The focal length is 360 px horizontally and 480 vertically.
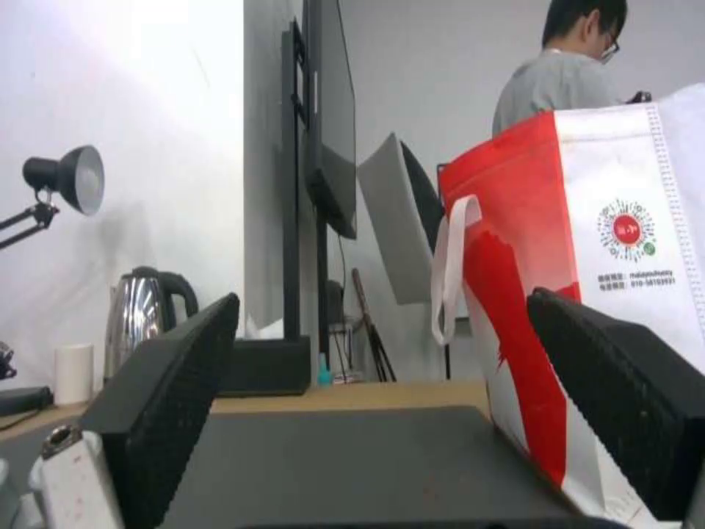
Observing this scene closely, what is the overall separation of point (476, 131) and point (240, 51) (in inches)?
100.07

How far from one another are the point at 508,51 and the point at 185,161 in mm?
3000

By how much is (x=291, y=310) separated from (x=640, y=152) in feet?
2.926

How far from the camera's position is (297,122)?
3.673 ft

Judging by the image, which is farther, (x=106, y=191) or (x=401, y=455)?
(x=106, y=191)

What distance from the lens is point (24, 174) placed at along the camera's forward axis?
778mm

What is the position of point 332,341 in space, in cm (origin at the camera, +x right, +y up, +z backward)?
(-13.0, -31.0, -198.4)

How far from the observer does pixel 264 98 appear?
3.697ft

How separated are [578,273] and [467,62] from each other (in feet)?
10.427

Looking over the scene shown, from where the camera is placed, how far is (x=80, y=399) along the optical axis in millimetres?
811

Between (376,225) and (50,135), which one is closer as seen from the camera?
(50,135)

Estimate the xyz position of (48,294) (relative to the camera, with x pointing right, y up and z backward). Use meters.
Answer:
(-0.883, -0.058, -1.011)

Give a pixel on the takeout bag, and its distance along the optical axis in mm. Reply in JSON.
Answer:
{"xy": [588, 220], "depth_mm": 349}

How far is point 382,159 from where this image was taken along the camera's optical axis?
1.863m

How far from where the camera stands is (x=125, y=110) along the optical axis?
1.001m

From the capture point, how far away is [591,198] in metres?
0.351

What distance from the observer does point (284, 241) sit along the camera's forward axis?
3.537ft
